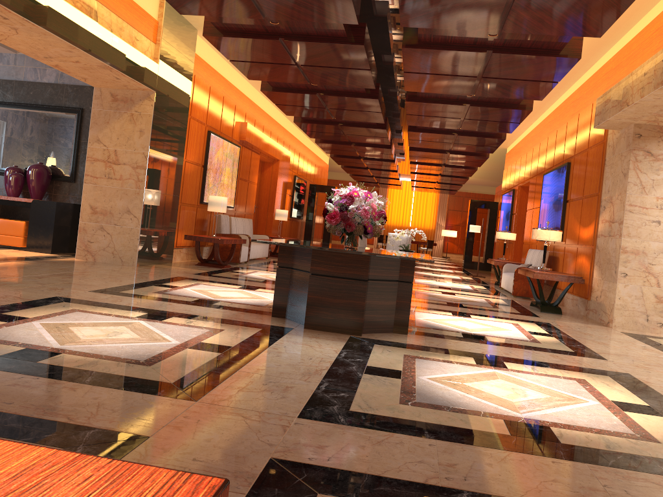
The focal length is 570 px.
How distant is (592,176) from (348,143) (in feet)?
26.4

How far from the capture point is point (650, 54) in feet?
23.8

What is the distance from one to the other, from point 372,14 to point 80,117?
5.46 m

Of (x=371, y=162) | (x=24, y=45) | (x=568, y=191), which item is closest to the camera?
(x=24, y=45)

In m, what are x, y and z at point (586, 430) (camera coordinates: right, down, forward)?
(1.35, 1.08, 3.02)

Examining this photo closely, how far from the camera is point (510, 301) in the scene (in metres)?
9.77

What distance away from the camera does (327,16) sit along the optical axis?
645 centimetres

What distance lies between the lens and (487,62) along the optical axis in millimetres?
7545

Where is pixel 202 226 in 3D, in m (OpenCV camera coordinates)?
(-2.61, 0.01, 11.64)

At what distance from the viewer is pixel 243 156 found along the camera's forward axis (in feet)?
45.3

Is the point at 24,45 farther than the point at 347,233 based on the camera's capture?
Yes

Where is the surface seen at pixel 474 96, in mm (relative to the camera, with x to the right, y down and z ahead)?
(2408, -2164, 9634)

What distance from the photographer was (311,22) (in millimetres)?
6959

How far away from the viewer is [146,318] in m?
4.82

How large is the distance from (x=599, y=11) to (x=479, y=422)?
174 inches

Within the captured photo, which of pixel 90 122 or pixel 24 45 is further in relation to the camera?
pixel 90 122

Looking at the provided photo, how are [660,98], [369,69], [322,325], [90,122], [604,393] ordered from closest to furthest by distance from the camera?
[604,393], [322,325], [660,98], [369,69], [90,122]

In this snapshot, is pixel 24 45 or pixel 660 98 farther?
pixel 24 45

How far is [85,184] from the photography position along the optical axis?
9054 millimetres

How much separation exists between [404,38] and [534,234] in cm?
388

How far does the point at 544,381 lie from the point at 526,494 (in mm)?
2056

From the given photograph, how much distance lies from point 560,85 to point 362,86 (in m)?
4.41

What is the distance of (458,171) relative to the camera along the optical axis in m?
19.2
